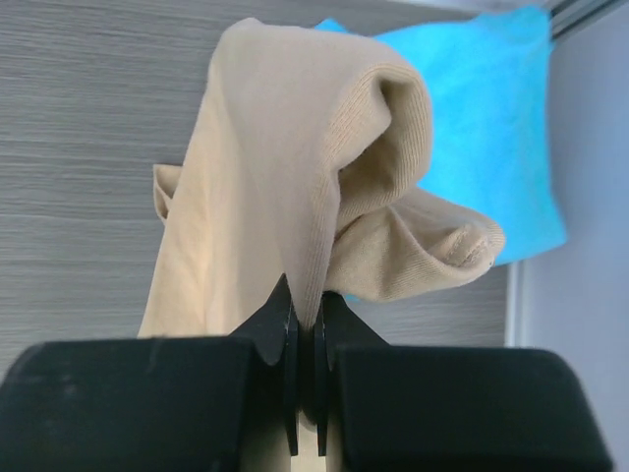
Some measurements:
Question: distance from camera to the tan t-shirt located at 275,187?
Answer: ~11.2 cm

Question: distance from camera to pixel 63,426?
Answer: ~3.0 cm

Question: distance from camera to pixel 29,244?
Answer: ~27.9 cm

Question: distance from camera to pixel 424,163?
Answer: ~10.9 cm

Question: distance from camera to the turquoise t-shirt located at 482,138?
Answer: ~32.4 cm

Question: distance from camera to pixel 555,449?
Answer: ~2.9 cm

